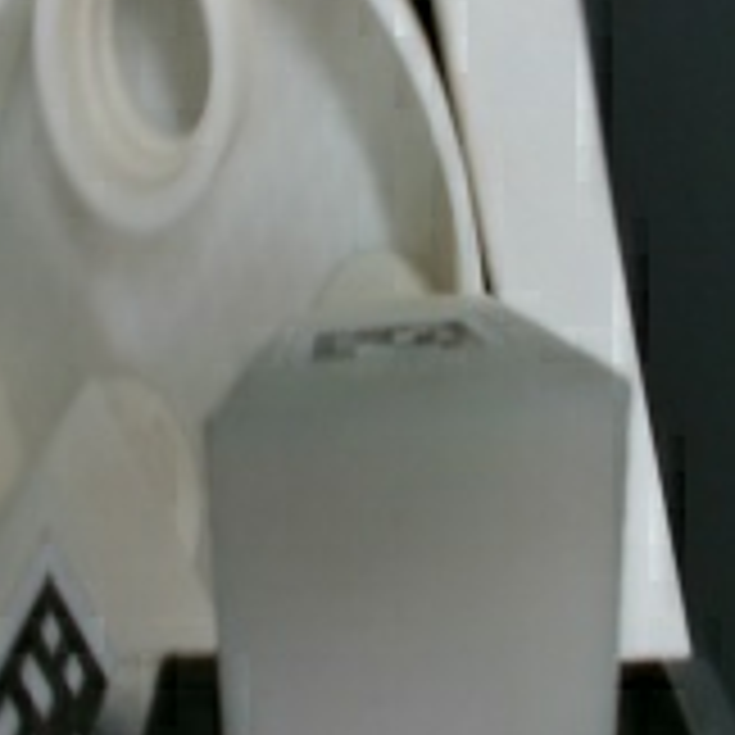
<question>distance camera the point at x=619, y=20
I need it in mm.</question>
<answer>144</answer>
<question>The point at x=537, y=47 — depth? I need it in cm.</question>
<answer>11.6</answer>
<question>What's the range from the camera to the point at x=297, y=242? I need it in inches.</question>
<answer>5.7</answer>
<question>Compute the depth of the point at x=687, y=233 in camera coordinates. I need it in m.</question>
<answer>0.154</answer>
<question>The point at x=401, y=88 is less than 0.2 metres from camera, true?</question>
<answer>Yes.</answer>
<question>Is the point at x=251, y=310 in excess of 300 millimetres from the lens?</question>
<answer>No.</answer>
